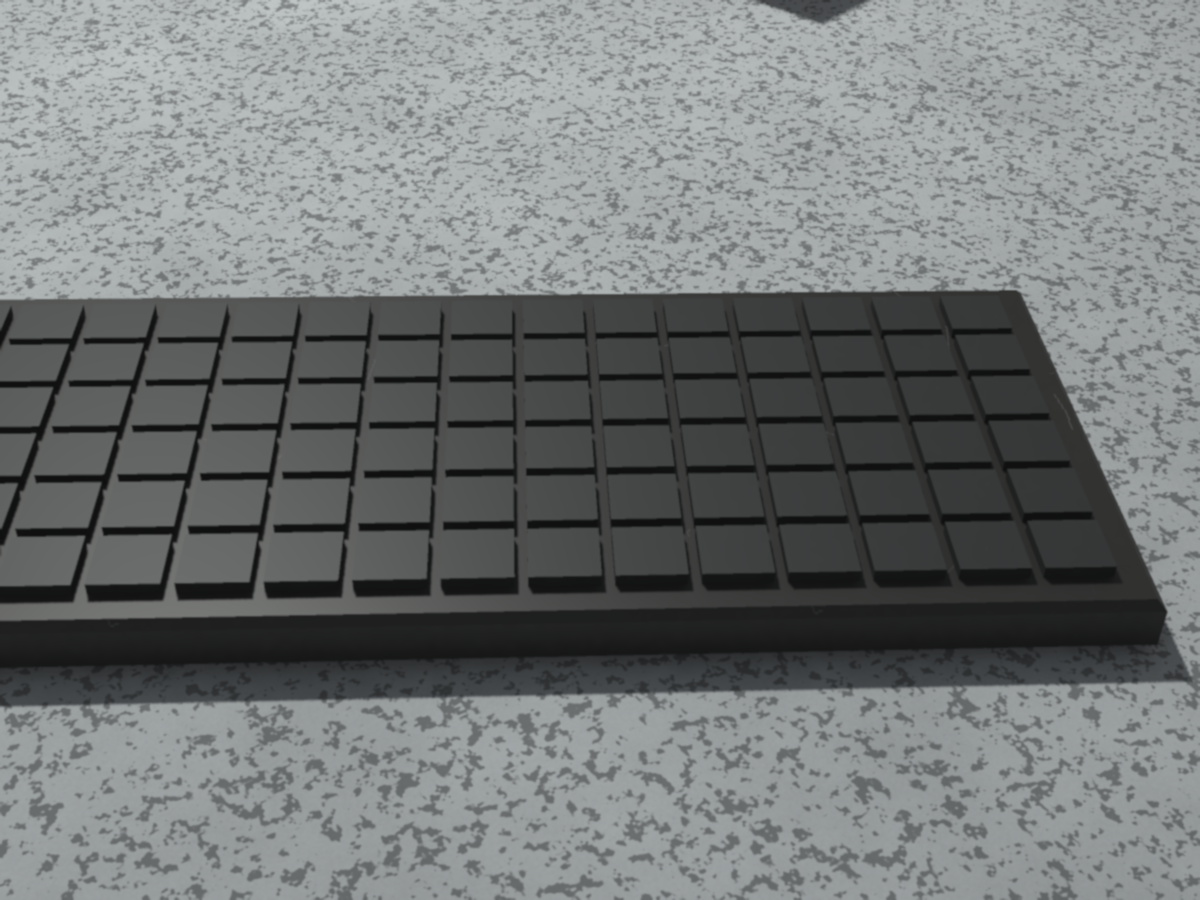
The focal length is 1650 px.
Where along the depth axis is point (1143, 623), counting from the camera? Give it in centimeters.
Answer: 36 centimeters
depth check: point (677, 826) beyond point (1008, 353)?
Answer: Nope
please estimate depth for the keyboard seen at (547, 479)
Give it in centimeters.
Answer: 39 centimeters
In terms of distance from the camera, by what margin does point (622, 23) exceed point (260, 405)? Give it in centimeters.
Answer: 23 centimeters
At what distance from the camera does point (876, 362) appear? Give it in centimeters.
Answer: 43 centimeters
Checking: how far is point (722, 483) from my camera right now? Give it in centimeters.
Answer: 39 centimeters
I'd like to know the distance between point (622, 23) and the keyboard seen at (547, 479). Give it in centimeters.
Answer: 30 centimeters
